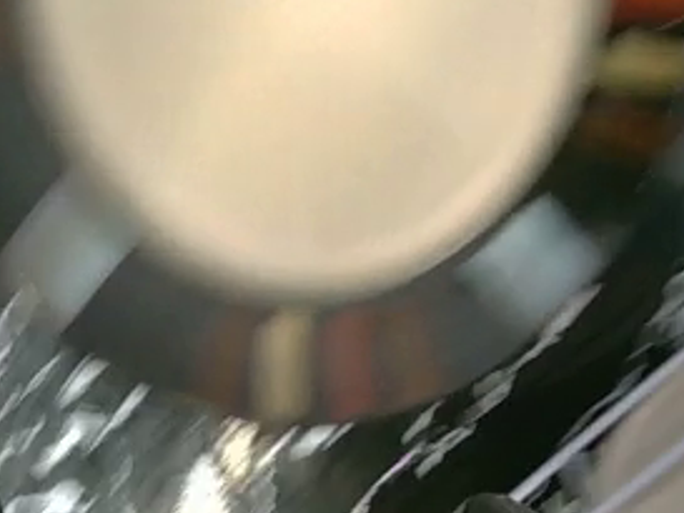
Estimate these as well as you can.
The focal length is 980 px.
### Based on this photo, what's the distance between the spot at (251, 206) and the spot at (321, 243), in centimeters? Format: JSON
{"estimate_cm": 2}

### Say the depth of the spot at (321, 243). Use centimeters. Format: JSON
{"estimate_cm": 26}

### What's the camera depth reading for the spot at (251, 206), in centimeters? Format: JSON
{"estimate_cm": 25}

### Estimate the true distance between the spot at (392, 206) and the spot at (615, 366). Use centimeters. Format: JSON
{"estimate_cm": 12}

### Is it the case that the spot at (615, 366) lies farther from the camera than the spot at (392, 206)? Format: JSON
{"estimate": true}

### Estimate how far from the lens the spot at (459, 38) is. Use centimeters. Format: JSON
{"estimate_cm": 28}

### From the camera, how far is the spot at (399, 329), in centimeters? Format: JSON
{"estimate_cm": 27}

